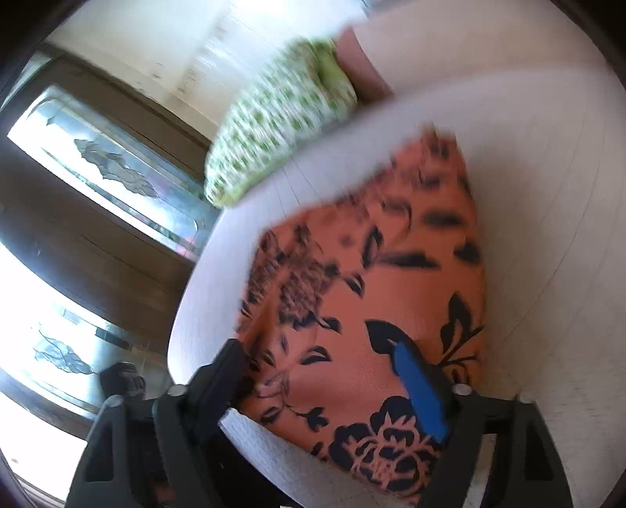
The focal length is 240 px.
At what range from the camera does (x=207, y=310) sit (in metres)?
0.48

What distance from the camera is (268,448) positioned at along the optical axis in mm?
221

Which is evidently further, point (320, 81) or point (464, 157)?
point (320, 81)

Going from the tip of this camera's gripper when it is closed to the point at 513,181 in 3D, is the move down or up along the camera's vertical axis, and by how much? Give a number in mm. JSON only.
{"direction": "up", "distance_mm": 133}

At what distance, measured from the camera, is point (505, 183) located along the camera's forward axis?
7.32 inches

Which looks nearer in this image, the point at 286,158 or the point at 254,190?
the point at 286,158

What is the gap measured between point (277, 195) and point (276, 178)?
0.08 meters

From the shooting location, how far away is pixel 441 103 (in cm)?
31.8

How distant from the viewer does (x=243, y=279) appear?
16.74 inches

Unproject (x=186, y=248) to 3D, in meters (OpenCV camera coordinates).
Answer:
(-0.624, -0.110, 1.016)

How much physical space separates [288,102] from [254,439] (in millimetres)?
598

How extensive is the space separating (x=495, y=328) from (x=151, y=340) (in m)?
1.29

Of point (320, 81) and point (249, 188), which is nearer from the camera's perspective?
point (320, 81)

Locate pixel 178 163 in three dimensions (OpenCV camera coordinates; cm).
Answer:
(-65.6, -51.0, 91.1)

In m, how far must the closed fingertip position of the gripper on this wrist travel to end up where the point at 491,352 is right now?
0.14

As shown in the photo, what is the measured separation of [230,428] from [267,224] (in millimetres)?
369

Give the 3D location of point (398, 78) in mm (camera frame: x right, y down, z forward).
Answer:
(173, -415, 372)

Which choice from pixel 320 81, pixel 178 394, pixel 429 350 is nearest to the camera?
pixel 178 394

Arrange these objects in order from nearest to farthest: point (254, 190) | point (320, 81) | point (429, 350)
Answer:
point (429, 350), point (320, 81), point (254, 190)

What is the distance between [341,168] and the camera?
396mm

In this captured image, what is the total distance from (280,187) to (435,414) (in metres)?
0.52

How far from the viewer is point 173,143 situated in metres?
0.87

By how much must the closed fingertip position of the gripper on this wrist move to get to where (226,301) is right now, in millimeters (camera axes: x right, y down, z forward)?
(-175, 20, 306)

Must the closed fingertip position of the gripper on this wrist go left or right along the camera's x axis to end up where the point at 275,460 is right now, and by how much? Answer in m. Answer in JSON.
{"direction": "left", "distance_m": 0.050}

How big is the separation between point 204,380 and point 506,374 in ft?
0.64

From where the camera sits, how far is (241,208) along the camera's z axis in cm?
61.9

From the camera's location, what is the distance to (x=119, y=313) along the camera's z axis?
0.83m
